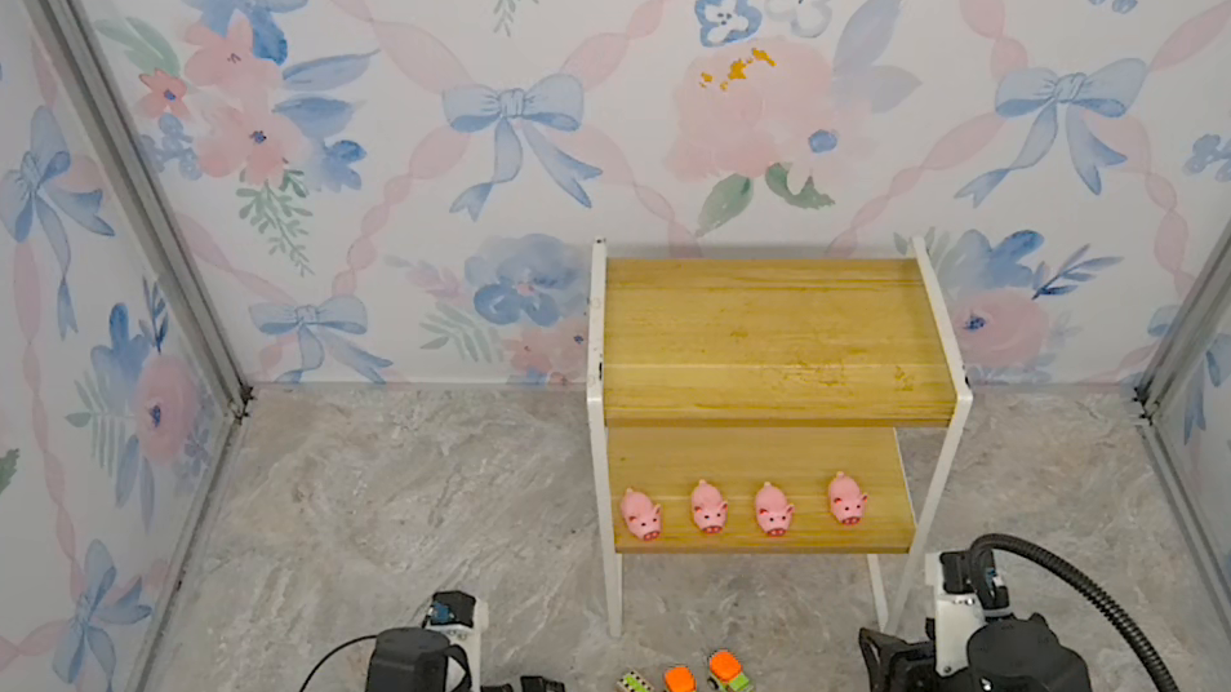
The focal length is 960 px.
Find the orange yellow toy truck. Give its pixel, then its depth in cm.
(725, 677), 94.6 cm
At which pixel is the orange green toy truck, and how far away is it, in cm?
(680, 688), 93.6 cm
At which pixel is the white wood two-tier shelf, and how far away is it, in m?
(738, 404), 0.762 m
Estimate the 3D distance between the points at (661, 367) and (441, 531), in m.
0.419
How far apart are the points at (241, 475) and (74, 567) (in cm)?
25.7
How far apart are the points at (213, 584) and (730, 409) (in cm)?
63.4
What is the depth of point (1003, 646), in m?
0.615
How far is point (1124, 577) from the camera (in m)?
1.053
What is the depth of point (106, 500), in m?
0.996
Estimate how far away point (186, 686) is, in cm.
97.5
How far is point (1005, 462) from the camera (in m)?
1.158
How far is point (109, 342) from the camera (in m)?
0.998
